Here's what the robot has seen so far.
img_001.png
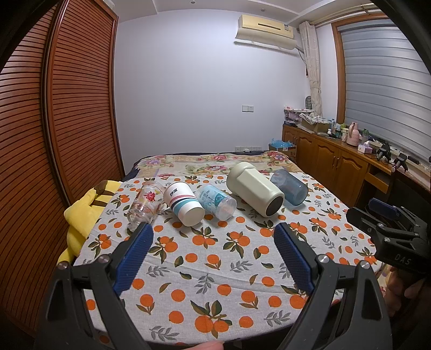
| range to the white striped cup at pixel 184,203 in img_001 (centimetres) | 31.8 |
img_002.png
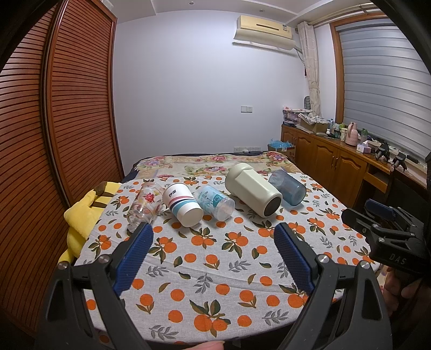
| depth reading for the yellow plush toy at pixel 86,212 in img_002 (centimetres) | 44.5 |
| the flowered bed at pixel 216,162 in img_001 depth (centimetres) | 141.5 |
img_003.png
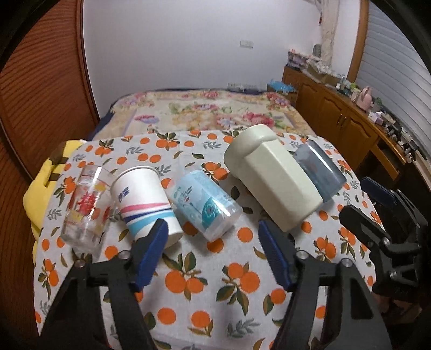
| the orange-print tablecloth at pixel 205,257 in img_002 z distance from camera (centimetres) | 26.3 |
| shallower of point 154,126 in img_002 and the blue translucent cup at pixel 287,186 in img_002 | blue translucent cup at pixel 287,186 in img_002 |
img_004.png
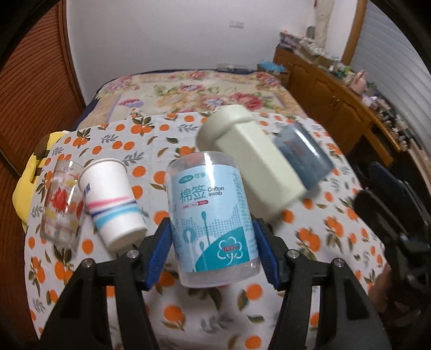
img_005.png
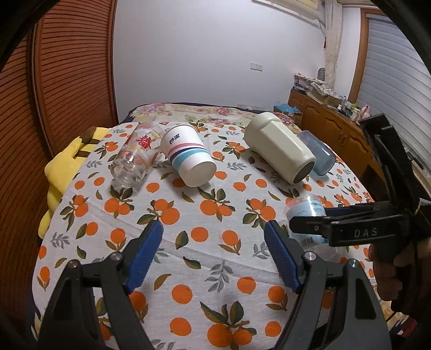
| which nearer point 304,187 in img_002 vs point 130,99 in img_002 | point 304,187 in img_002 |
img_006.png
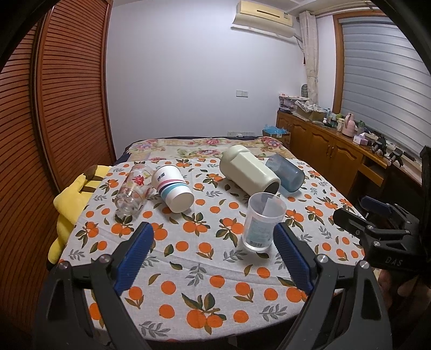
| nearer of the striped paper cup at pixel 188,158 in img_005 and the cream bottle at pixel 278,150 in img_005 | striped paper cup |
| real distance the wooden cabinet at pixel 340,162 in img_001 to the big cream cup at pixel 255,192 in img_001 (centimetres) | 148.3 |
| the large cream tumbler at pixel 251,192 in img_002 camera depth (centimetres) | 35.6 |
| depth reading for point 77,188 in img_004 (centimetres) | 15.2 |
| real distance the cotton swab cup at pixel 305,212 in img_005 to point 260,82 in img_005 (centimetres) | 228.3 |
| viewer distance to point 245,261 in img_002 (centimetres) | 25.6 |
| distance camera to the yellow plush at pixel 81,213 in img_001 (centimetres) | 42.4 |
